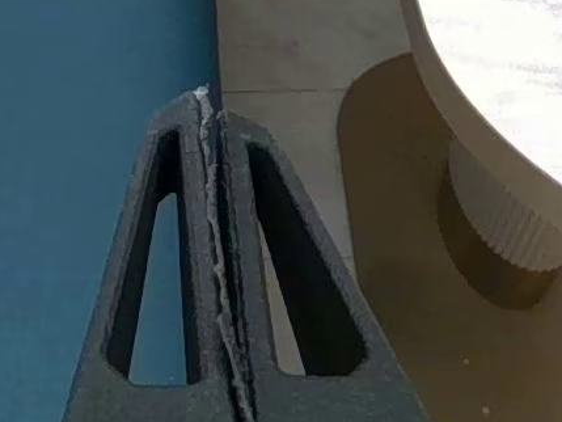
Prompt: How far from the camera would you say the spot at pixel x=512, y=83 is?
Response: 363 millimeters.

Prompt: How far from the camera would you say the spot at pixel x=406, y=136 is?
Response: 1358 millimeters.

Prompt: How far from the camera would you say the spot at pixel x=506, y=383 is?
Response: 1122 millimeters.

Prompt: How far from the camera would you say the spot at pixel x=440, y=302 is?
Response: 1183 millimeters.

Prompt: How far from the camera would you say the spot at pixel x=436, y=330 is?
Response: 1159 millimeters.

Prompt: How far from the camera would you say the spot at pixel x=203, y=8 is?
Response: 858 millimeters.

